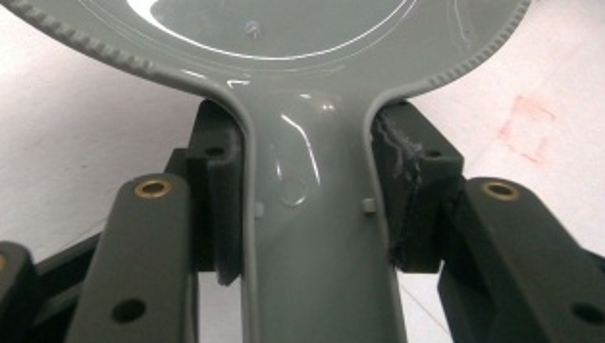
What's the front-to-back distance from point (509,330) to point (507,160), relative to the camera?
=> 17.5cm.
When you look at this photo, can you tell me which of the two, point (289,145) or point (598,166), is positioned farther away from the camera that took it?
=> Point (598,166).
How much distance separates the camera from point (301,205)?
=> 9.1cm.
Let me know the depth of point (187,81).
=> 8.9cm.
Is point (101,0) in excess of 4.9cm from the lens? Reply YES or NO.
=> YES.
Could you work out the distance between point (509,330) and point (598,166)?
=> 23.6cm.
What's the 3D distance point (101,0) to point (187,81)?
=> 4.2cm.
What distance is there between point (301,205) and point (507,160)?
=> 18.3cm.
